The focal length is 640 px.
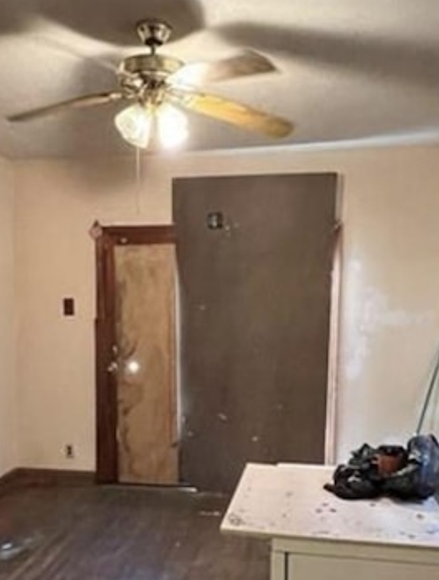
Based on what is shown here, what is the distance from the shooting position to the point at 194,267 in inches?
180

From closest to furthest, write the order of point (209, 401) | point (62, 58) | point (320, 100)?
point (62, 58), point (320, 100), point (209, 401)

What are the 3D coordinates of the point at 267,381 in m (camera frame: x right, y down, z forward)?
(0.33, 0.66, 4.47)

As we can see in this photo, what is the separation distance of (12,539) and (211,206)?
254cm

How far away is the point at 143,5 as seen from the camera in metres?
2.23

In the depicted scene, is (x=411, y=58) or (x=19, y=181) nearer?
(x=411, y=58)

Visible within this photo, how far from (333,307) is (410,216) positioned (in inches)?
31.1

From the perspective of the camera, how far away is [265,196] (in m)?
4.52

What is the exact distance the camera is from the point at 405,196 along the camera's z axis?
4.45 m

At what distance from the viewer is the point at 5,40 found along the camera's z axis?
251 centimetres

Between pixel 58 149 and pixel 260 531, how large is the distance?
348cm

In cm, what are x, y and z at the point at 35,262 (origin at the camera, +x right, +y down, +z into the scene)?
(-138, -19, 476)

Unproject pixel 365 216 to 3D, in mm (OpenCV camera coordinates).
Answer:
(986, -483, 4495)

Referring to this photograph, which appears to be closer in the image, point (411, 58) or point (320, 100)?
point (411, 58)

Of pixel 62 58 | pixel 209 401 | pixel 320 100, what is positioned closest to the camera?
pixel 62 58

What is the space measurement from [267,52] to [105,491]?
3.20m

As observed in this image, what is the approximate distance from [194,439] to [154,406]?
380 mm

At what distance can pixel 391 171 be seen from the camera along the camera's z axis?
4463mm

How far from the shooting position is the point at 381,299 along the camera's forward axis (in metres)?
4.47

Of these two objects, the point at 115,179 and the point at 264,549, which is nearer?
the point at 264,549

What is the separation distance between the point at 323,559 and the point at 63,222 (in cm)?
372

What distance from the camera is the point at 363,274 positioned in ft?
14.7

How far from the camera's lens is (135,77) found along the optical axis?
248cm
